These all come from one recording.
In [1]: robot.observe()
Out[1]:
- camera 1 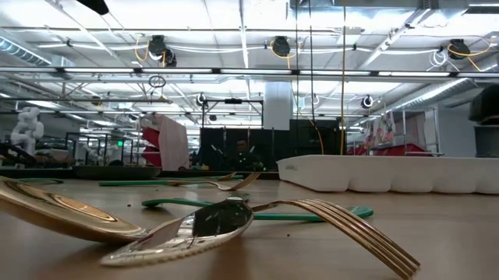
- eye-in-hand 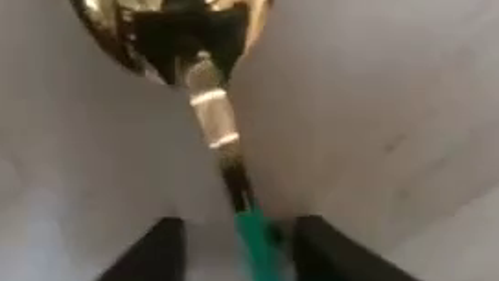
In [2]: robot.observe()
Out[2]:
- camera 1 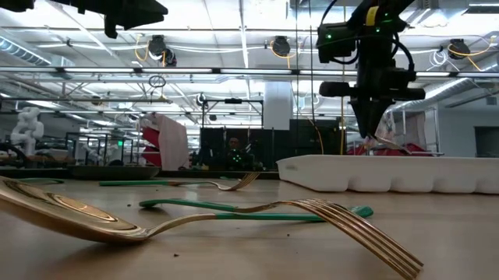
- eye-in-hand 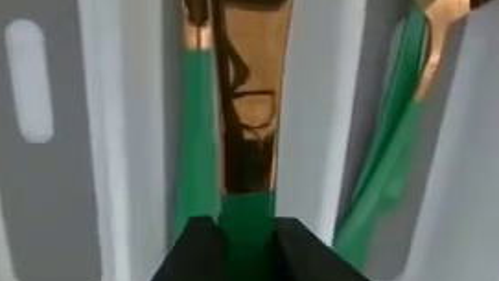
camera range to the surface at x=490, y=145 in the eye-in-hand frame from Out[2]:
205 millimetres
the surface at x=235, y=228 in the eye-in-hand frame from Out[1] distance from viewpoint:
100 millimetres
